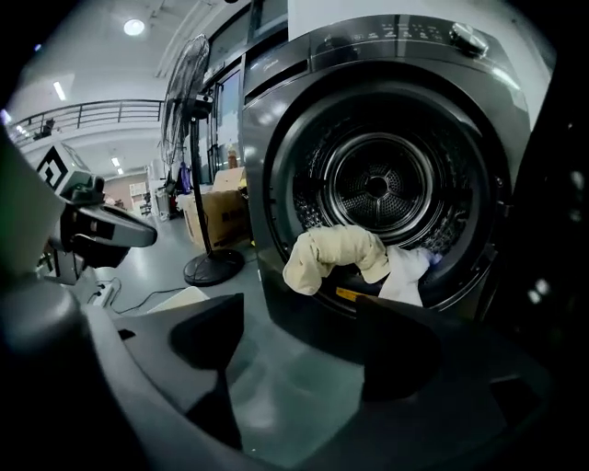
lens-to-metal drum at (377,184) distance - 57.0 cm
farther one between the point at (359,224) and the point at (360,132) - the point at (359,224)
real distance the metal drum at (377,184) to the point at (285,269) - 57.0 cm
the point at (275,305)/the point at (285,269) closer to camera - the point at (285,269)
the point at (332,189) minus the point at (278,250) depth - 32.8 cm
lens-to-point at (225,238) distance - 111.5 cm
